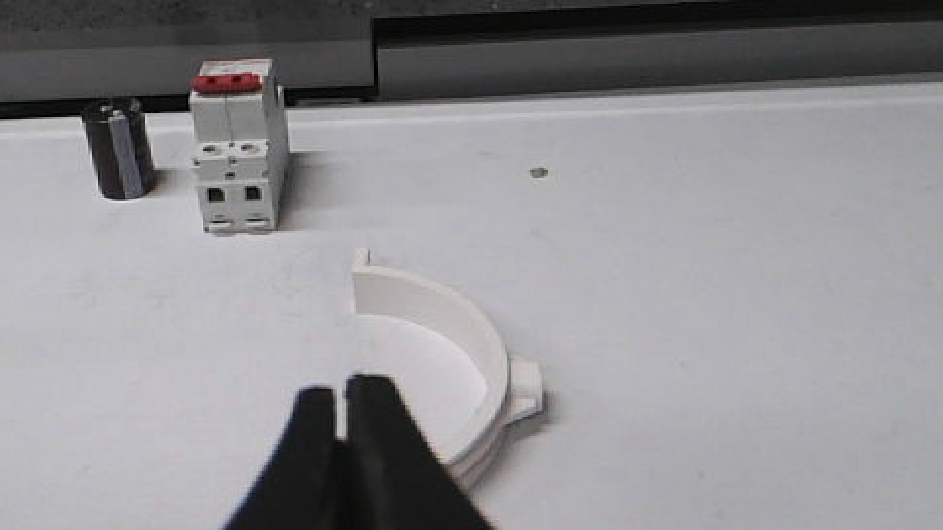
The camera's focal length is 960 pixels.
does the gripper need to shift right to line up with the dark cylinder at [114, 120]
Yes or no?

No

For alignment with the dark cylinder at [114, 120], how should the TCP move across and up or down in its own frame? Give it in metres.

Left: 0.117 metres; down: 0.063 metres

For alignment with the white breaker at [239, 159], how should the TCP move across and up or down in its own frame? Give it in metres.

Left: 0.050 metres; down: 0.070 metres

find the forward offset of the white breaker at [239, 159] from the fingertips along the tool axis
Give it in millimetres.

Approx. 326 millimetres

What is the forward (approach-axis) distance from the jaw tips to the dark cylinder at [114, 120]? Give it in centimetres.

Approx. 36.6 centimetres

